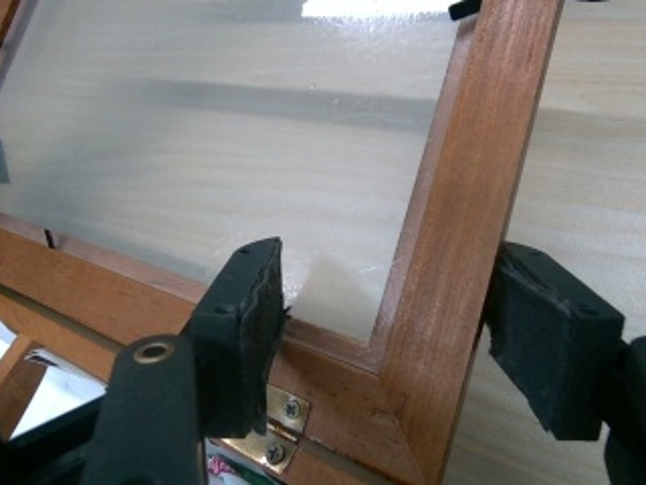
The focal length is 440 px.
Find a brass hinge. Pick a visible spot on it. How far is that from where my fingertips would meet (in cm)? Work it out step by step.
Where the fingertips would meet: pixel (383, 267), depth ≈ 11.2 cm
Brass hinge: pixel (269, 449), depth ≈ 8.0 cm
Forward = object depth - fingertip depth = 8.0 - 11.2 = -3.2 cm
Right of the fingertips ≈ -2.3 cm
Down from the fingertips ≈ 3.1 cm
Total distance = sqrt(forward^2 + right^2 + down^2) = sqrt((-3.2)^2 + (-2.3)^2 + 3.1^2) = 5.0 cm
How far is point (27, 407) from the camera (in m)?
0.135
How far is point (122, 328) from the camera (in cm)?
11.2
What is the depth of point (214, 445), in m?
0.083
